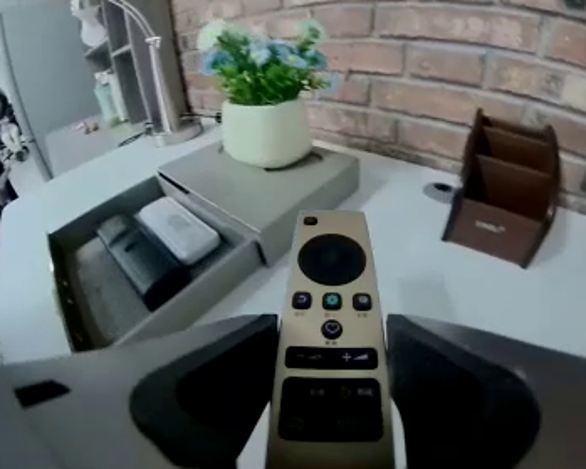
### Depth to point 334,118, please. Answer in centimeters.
I'd say 45.3 centimeters.

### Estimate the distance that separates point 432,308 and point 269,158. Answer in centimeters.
The distance is about 24.5 centimeters.

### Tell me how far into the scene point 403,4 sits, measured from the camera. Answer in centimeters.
It's about 25.3 centimeters away.

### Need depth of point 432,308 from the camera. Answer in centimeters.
It's about 20.3 centimeters away.

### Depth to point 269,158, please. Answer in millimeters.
I'd say 307 millimeters.

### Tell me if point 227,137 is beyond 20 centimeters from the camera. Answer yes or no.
yes

